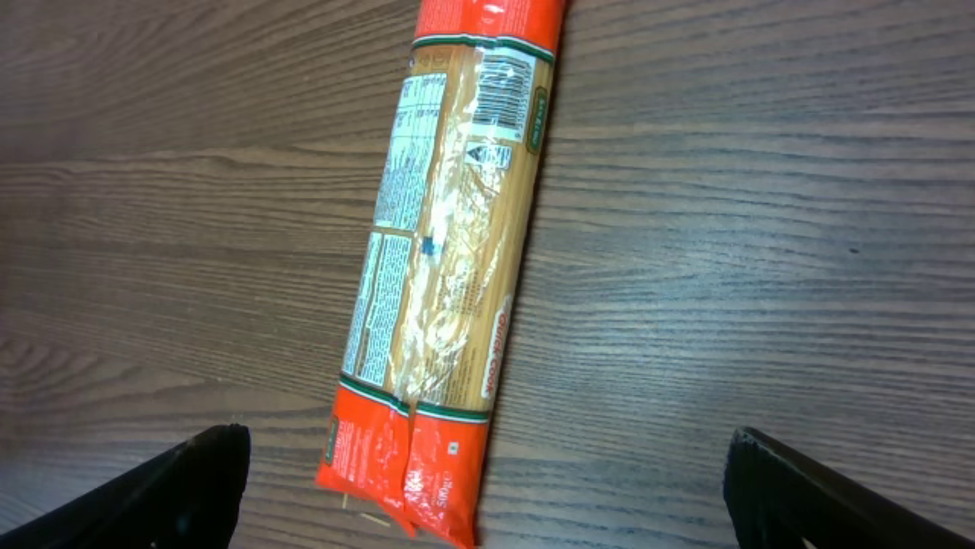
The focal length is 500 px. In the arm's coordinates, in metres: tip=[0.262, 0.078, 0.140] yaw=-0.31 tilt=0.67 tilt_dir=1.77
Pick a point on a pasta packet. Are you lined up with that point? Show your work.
Pasta packet: pixel (450, 275)
Going straight down, the gripper lands at: (600, 390)
Gap right in the picture ≈ -0.065 m
Gap up in the picture ≈ 0.055 m
Picture right, in the arm's axes = (cos(yaw), sin(yaw)) = (cos(-0.31), sin(-0.31)) = (0.952, -0.305)
Picture up, in the arm's axes = (-sin(yaw), cos(yaw)) = (0.305, 0.952)
Move = gap right × picture right + gap up × picture up = -0.065 × (0.952, -0.305) + 0.055 × (0.305, 0.952) = (-0.045, 0.072) m
New position = tip + move = (0.262, 0.078) + (-0.045, 0.072) = (0.217, 0.150) m
Distance to move = √((-0.045)² + 0.072²) = 0.085 m
Lined up (within 0.02 m)? 0.085 ≥ 0.02, so no
